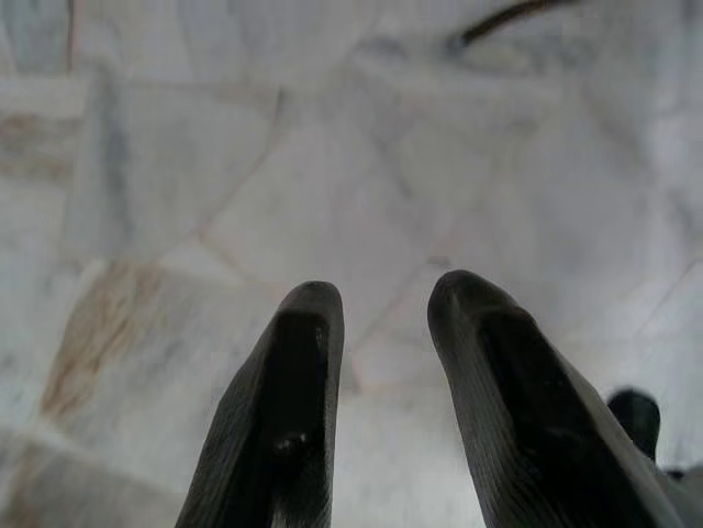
What's the range from the camera to the surface at (129, 288)? Roughly is fine. Answer: 77 centimetres
What's the range from the camera to the surface at (640, 417)? Roughly is fine. Answer: 63 centimetres
What's the range from the camera to the surface at (299, 136)? Roughly is fine. Answer: 78 centimetres
What's the range from the camera to the surface at (671, 333)? Roughly is fine. Answer: 65 centimetres
What's the range from the camera to the surface at (386, 462)? Roughly is fine. Answer: 65 centimetres
